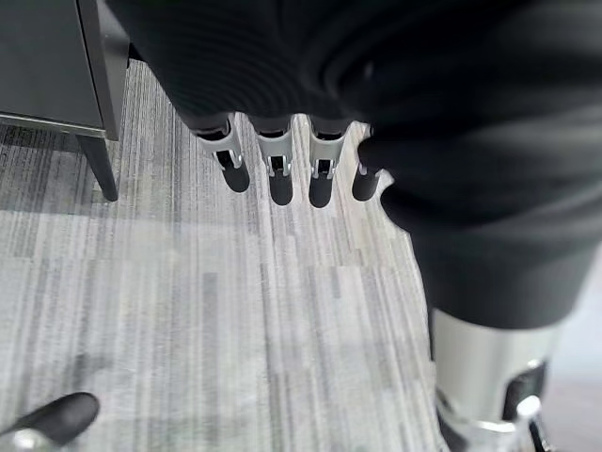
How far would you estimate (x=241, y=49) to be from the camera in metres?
0.063

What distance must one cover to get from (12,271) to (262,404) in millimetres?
485

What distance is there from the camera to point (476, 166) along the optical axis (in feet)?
0.176

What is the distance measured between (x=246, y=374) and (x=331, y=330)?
223 mm

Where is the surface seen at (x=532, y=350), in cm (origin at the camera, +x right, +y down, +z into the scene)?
(5.2, 2.5, 6.9)

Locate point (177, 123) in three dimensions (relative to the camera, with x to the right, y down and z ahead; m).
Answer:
(-0.313, -0.286, 0.710)

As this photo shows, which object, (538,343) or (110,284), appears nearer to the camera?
(538,343)

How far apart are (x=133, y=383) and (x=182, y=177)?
0.420 meters

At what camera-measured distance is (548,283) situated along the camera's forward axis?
0.060 meters

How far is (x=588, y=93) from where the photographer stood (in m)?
0.046

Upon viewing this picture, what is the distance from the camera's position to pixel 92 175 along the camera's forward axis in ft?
1.905

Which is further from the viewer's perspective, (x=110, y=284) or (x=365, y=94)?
(x=110, y=284)

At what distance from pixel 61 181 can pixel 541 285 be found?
2.350 feet

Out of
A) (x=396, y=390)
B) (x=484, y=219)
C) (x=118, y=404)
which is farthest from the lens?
(x=396, y=390)

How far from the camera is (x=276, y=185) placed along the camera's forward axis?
0.180m

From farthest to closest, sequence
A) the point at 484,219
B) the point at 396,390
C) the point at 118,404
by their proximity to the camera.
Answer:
the point at 396,390 > the point at 118,404 > the point at 484,219

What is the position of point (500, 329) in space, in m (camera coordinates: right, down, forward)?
(0.044, 0.020, 0.067)

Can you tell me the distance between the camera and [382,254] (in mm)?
878

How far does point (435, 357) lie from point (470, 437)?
2.4 cm

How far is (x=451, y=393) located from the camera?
82 mm

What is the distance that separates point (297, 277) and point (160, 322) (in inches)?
12.03

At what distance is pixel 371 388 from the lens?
70.7 centimetres

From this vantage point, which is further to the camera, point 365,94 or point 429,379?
point 429,379
